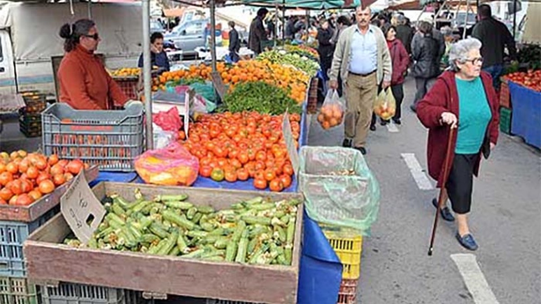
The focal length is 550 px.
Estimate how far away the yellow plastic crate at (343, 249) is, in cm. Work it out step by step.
Opposite edges: (342, 230), (342, 278)
Physical span ≈ 30.9 cm
Span in pixels = 278 - 230 = 48 px
Distance = focal length · physical span / span in pixels = 550 · 30.9 / 48 = 354.1 cm
